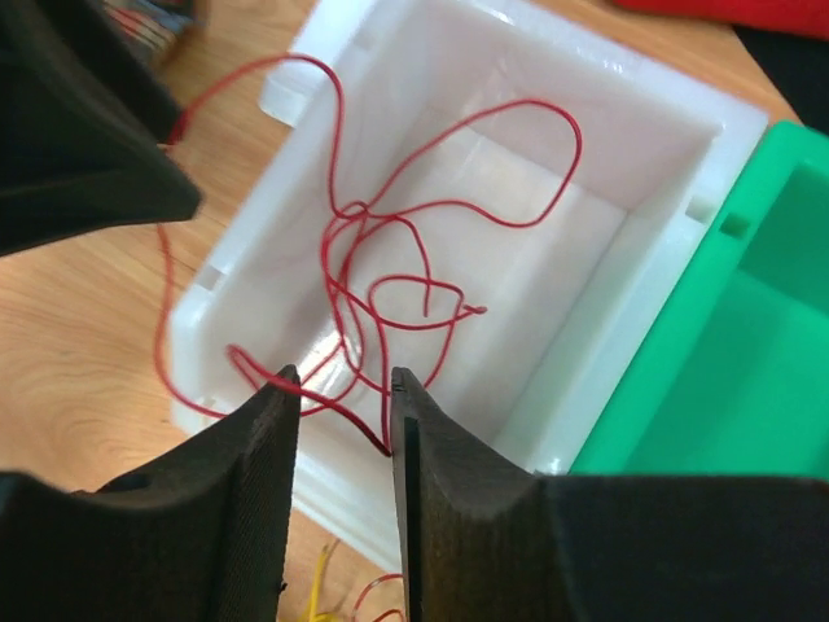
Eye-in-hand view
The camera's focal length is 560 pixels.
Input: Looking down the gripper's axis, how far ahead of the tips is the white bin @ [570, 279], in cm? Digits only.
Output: 7.6
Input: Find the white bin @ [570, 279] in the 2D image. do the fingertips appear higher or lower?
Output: lower
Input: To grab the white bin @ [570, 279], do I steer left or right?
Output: right
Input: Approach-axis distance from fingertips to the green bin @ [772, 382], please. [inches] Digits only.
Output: 1.4
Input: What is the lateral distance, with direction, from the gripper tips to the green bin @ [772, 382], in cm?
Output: right: 16.3
